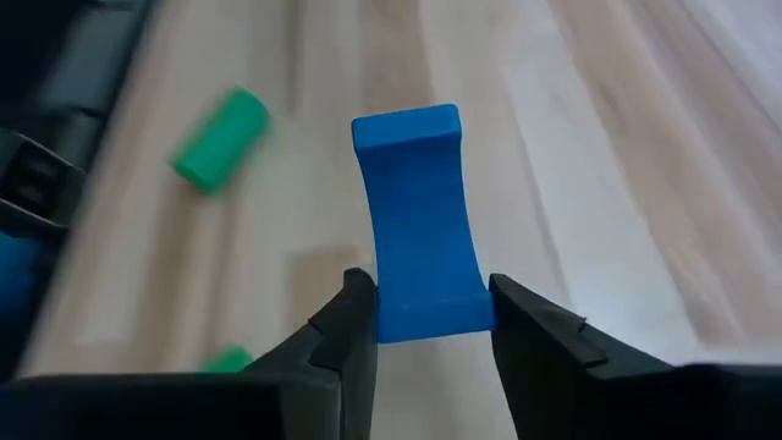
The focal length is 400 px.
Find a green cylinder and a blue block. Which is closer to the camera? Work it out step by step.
Green cylinder: at (208, 160), depth ≈ 22.4 cm
Blue block: at (435, 297), depth ≈ 9.9 cm
Comparison: 9.9 < 22.4
Closer: blue block
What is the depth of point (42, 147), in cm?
23.3
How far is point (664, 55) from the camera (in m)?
0.230
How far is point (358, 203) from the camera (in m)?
0.218
